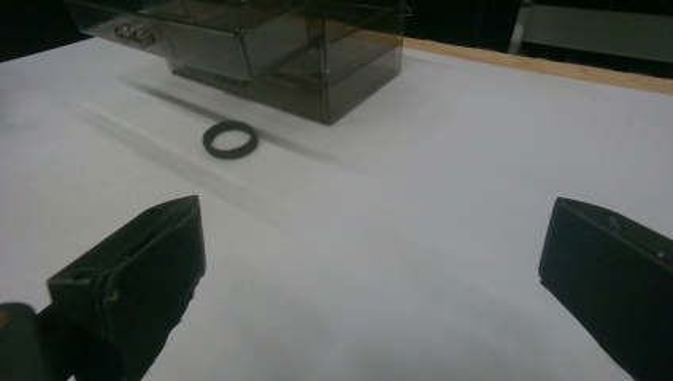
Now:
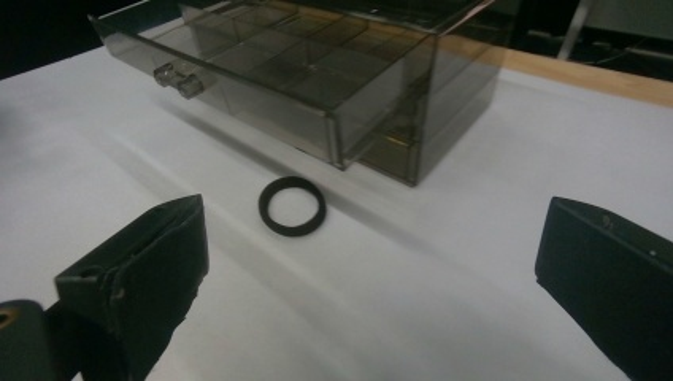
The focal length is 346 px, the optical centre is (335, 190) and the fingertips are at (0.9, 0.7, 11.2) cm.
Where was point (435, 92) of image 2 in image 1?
[331, 42]
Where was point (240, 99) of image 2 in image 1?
[181, 45]
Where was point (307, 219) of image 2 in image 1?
[240, 145]
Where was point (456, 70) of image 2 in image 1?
[349, 29]
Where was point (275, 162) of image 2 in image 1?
[219, 115]
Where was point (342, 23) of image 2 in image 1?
out of view
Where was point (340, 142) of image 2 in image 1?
[247, 57]
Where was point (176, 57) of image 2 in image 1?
[132, 16]
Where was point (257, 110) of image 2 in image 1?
[194, 50]
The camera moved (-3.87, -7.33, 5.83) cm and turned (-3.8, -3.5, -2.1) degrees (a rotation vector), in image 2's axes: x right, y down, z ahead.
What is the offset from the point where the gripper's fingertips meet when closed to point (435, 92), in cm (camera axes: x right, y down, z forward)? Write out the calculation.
In image 1: (331, 42)
Lens distortion: small
Corrected for the turn = (331, 42) rotated by (3.8, 3.5, 2.1) degrees = (358, 14)
Disparity in y = 14 - 92 = -78 px
Pixels from centre = 14 - 190 = -176 px
Depth = (focal length * move down - pixels from centre * move ahead) / disparity = (346 * (-7.33) - (-176) * 5.83) / (-78) = (-2536.18 - (-1026.08)) / (-78) = -1510.1 / (-78) = 19.4 cm
Right of the camera = (x - centre x) * depth / focal length = (435 - 335) * 19.4 / 346 = 5.6 cm
Down from the camera = (y - centre y) * depth / focal length = (92 - 190) * 19.4 / 346 = -5.5 cm
From the fingertips = (right, down, depth) - fingertips = (5.6, -5.5, 19.4) - (0.9, 0.7, 11.2) = (4.7, -6.2, 8.2) cm
Is that point where the fingertips would close? no
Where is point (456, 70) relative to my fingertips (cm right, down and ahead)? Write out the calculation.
In image 1: (349, 29)
Lens distortion: small
Corrected for the turn = (349, 29) rotated by (3.8, 3.5, 2.1) degrees = (378, 0)
Disparity in x = 378 - 456 = -78 px
Pixels from centre = 378 - 335 = 43 px
Depth = (focal length * move right - pixels from centre * move ahead) / disparity = (346 * (-3.87) - 43 * 5.83) / (-78) = (-1339.02 - 250.69) / (-78) = -1589.71 / (-78) = 20.4 cm
Right of the camera = (x - centre x) * depth / focal length = (456 - 335) * 20.4 / 346 = 7.1 cm
Down from the camera = (y - centre y) * depth / focal length = (70 - 190) * 20.4 / 346 = -7.1 cm
From the fingertips = (right, down, depth) - fingertips = (7.1, -7.1, 20.4) - (0.9, 0.7, 11.2) = (6.2, -7.8, 9.2) cm
Is that point where the fingertips would close? no
